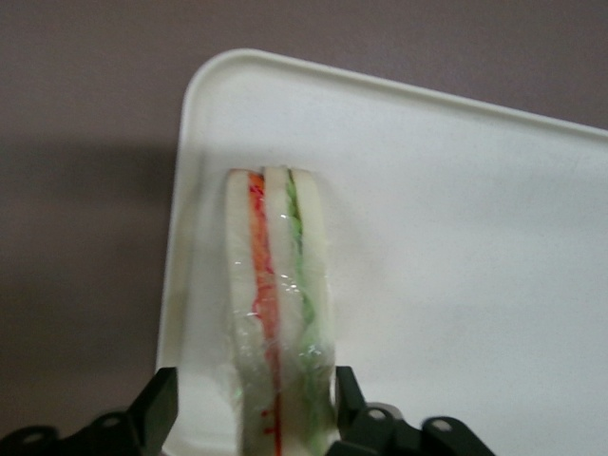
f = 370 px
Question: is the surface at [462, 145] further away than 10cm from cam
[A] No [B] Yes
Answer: [B]

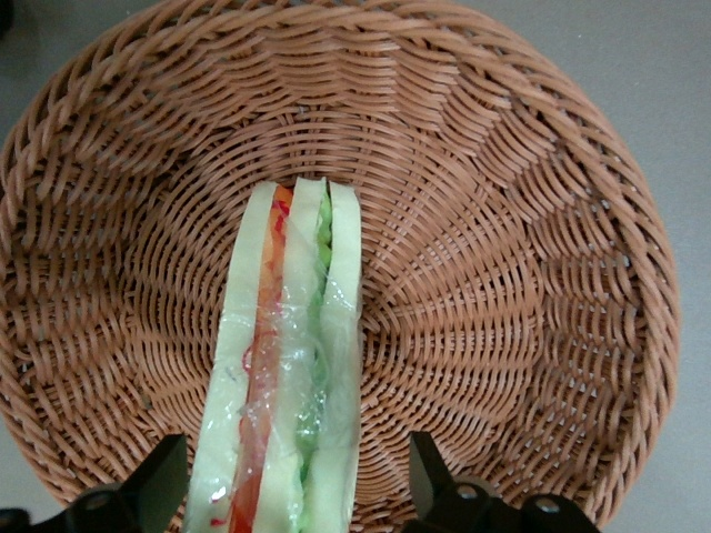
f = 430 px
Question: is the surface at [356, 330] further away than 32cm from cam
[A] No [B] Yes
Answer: [A]

